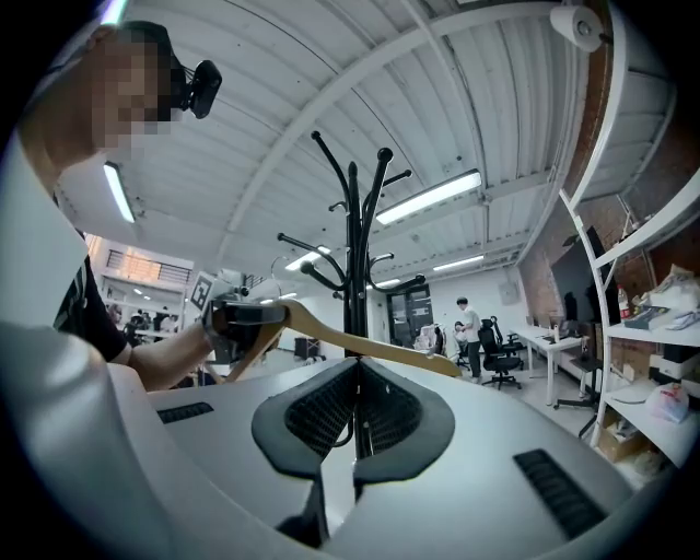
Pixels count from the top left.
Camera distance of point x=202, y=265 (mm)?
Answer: 2879 millimeters
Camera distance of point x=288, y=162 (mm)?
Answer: 1440 millimeters
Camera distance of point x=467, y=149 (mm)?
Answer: 1243 millimeters
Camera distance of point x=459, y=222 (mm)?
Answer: 2564 millimeters
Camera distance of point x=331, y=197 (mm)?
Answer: 2005 millimeters
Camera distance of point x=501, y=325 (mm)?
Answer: 3545 millimeters
